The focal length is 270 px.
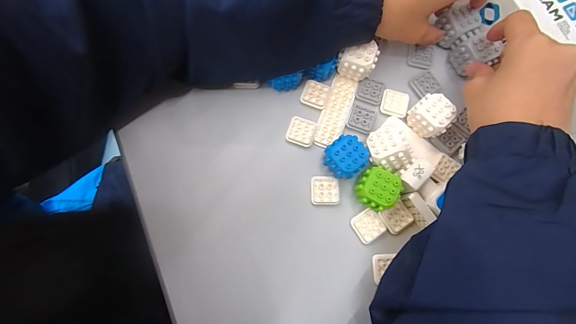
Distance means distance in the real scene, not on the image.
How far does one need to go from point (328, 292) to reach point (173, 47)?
255 mm

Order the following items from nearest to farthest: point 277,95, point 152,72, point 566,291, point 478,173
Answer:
point 566,291 < point 478,173 < point 152,72 < point 277,95

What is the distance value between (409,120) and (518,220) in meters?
0.141

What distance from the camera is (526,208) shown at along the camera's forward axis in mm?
160

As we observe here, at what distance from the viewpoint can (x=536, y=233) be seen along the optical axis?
153 mm

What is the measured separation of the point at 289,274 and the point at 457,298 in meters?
0.144

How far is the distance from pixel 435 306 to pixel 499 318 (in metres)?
0.032

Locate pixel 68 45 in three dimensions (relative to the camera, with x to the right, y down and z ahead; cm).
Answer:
(-15.0, -8.0, 18.7)

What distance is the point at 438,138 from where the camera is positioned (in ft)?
0.925

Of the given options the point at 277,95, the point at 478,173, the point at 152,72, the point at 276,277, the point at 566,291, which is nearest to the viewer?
the point at 566,291

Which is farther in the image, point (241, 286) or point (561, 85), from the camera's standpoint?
point (241, 286)

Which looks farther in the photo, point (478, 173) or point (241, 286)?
point (241, 286)

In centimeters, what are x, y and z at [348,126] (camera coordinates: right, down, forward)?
(6.3, -3.7, 28.3)

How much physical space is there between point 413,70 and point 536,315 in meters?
0.242

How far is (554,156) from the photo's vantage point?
6.88 inches

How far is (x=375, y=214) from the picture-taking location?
0.265 m

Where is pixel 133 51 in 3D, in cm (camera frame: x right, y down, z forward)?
(-11.8, -8.5, 21.0)

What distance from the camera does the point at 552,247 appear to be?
149 mm

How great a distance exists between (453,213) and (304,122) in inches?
6.16

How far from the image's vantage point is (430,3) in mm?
227

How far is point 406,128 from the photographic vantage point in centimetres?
28.3

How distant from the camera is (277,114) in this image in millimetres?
289
